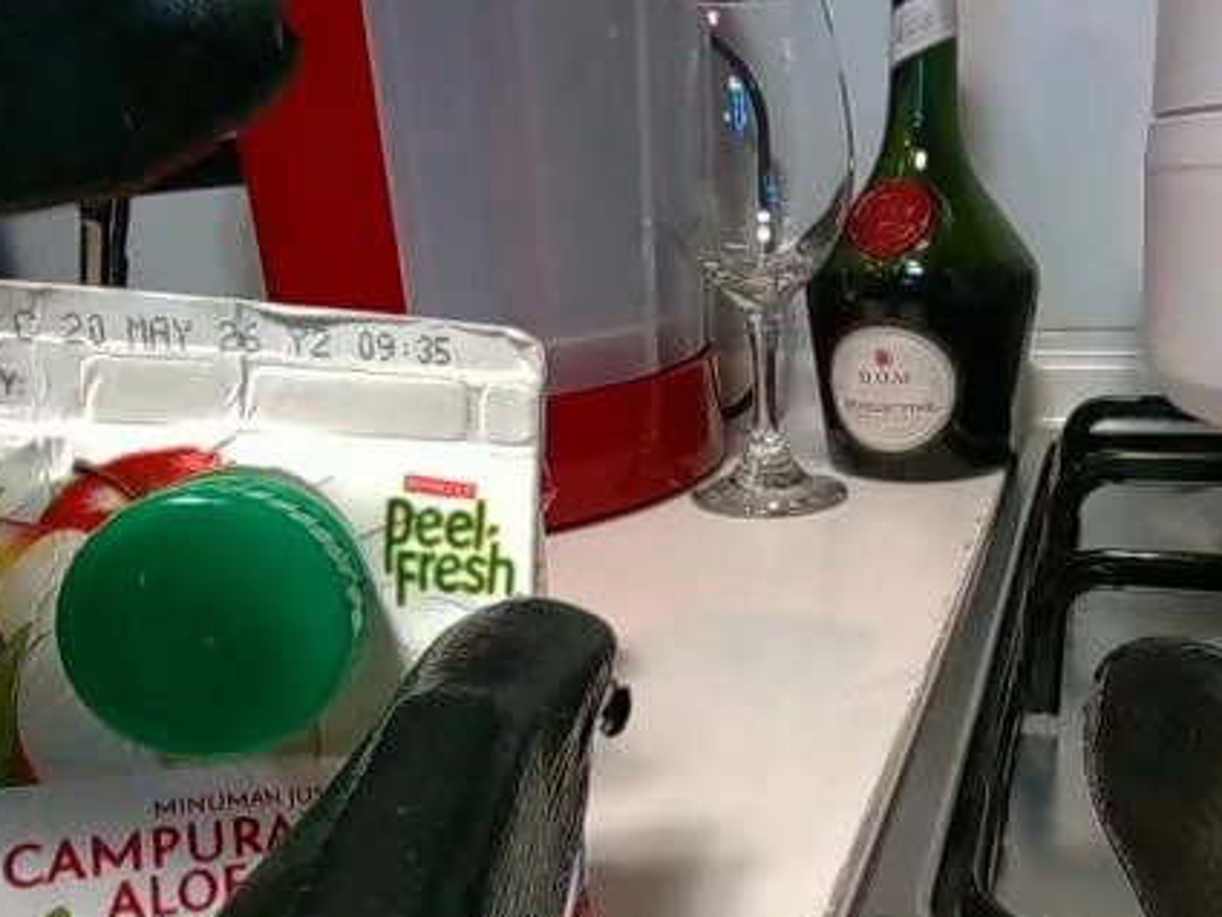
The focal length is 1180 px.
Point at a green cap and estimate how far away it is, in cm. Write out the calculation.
Pixel: (214, 607)
Opposite edges: (154, 497), (279, 747)
Size in pixels = sqrt((279 - 154)**2 + (747 - 497)**2) = 280 px
True size ~ 2.8 cm
Depth = focal length * true size / size in pixels = 1180 * 2.8 / 280 = 11.8 cm
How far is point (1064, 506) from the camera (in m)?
0.409
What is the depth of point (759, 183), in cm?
48.8
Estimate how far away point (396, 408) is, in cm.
13.4
